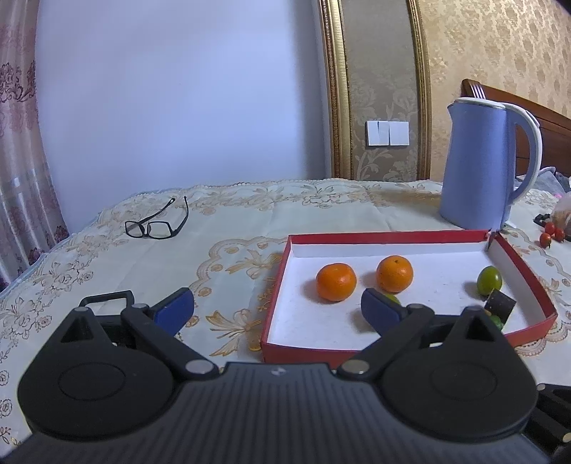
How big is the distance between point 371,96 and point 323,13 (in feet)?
1.10

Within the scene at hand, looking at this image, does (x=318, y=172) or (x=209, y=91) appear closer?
(x=209, y=91)

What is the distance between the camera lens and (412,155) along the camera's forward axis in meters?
0.88

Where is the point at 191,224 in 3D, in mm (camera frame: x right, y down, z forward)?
(-167, -2, 499)

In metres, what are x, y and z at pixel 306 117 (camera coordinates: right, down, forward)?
(0.105, -0.390, 0.899)

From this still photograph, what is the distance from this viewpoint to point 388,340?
0.07m

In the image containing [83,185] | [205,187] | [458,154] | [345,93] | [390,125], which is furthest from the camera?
[83,185]

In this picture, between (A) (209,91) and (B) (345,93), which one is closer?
(B) (345,93)

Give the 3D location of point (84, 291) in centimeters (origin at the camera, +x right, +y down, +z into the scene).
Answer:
(-29.2, 9.9, 31.5)

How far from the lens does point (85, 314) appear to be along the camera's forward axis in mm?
74

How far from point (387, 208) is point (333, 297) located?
290 mm

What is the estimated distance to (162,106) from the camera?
0.84 m

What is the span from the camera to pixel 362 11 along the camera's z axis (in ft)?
2.17

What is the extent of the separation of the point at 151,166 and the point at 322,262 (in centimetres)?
84.1

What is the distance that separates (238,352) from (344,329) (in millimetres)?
104

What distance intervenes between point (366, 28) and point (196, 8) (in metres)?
0.61

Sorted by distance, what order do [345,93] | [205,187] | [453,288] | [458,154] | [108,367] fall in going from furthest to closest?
1. [345,93]
2. [205,187]
3. [458,154]
4. [453,288]
5. [108,367]

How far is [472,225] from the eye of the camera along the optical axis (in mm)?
379

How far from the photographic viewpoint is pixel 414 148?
0.87 m

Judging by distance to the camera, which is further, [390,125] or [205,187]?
[390,125]

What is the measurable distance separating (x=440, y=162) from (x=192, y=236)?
1.00 m

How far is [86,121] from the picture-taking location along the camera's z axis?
2.673 ft

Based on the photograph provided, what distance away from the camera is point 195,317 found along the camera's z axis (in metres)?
0.27
